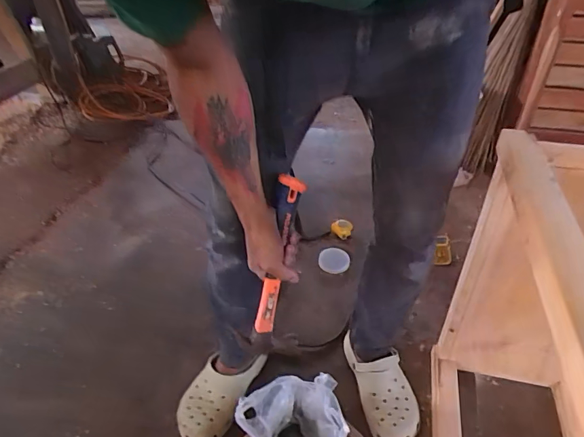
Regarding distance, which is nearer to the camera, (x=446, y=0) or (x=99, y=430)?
(x=446, y=0)

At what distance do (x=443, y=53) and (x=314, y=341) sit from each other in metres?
0.75

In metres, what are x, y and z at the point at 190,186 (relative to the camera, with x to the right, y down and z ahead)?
(-0.383, -0.122, 1.601)

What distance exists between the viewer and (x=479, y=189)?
1.46 m

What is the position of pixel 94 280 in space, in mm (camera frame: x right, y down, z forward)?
(-538, 169, 1154)

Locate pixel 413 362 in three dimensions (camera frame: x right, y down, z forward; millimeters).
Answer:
(282, 335, 987)

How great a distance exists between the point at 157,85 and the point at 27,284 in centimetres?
127.1

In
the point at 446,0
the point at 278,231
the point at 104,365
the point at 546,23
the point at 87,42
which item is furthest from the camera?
the point at 87,42

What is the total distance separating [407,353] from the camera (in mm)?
1001

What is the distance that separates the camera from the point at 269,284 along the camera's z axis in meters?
0.69

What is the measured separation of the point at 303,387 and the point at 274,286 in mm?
240

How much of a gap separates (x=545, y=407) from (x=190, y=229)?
1.09 m

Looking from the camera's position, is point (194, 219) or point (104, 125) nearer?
point (194, 219)

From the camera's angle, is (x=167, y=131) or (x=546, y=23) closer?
(x=546, y=23)

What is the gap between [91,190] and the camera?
4.919ft

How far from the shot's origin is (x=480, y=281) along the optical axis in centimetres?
78.3

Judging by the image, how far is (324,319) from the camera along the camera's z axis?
1.13 m

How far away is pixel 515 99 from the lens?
1.43m

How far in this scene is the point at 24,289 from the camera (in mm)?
1109

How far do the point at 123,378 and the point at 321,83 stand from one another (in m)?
0.80

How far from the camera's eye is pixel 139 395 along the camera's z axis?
3.176ft

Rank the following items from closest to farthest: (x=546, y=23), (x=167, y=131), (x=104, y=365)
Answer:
(x=104, y=365), (x=546, y=23), (x=167, y=131)

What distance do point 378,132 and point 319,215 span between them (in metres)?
0.75
